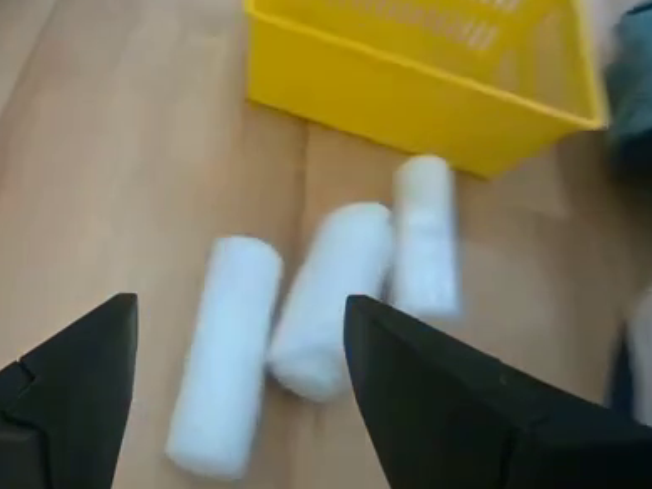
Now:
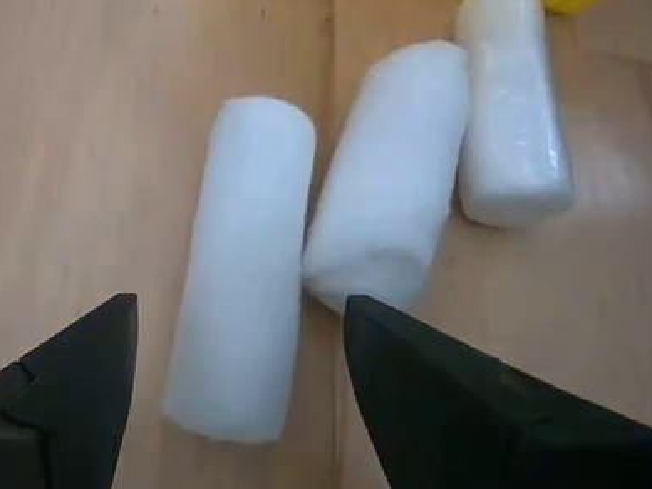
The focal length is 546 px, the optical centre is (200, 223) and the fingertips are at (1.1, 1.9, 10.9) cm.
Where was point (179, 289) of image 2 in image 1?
[181, 367]
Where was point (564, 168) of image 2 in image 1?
[457, 298]
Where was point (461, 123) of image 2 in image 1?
[384, 262]
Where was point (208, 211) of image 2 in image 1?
[203, 314]
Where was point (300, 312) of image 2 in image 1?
[263, 387]
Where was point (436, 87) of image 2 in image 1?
[366, 237]
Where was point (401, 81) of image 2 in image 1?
[342, 231]
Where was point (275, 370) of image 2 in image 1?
[244, 427]
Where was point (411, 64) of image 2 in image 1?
[350, 219]
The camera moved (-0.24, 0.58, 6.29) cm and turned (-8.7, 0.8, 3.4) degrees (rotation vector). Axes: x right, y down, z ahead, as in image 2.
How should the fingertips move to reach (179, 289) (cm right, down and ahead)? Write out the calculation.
Same point in image 1: (181, 367)
Lens distortion: small
Without the rotation = (181, 367) rotated by (8.7, -0.8, -3.4) degrees = (180, 282)
Parallax in y = 282 - 289 = -7 px, too small to triangulate
Depth by eye: about 13.8 cm
Right of the camera = (x - centre x) * depth / focal length = (179 - 200) * 13.8 / 546 = -0.5 cm
Down from the camera = (y - centre y) * depth / focal length = (289 - 223) * 13.8 / 546 = 1.7 cm
Offset = (right, down, depth) - fingertips = (-0.5, 1.7, 13.8) - (1.1, 1.9, 10.9) = (-1.6, -0.2, 2.9) cm
Is that point where the fingertips would close? no
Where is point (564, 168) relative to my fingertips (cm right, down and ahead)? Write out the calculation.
Same point in image 1: (457, 298)
Lens distortion: small
Without the rotation = (457, 298) rotated by (8.7, -0.8, -3.4) degrees = (447, 200)
Parallax in x = 447 - 564 = -117 px
Pixels from centre = 447 - 200 = 247 px
Depth = (focal length * move right - pixels from centre * move ahead) / parallax = (546 * (-0.24) - 247 * 6.29) / (-117) = (-131.04 - 1553.63) / (-117) = -1684.67 / (-117) = 14.4 cm
Right of the camera = (x - centre x) * depth / focal length = (564 - 200) * 14.4 / 546 = 9.6 cm
Down from the camera = (y - centre y) * depth / focal length = (168 - 223) * 14.4 / 546 = -1.5 cm
Offset = (right, down, depth) - fingertips = (9.6, -1.5, 14.4) - (1.1, 1.9, 10.9) = (8.5, -3.4, 3.5) cm
Is that point where the fingertips would close? no
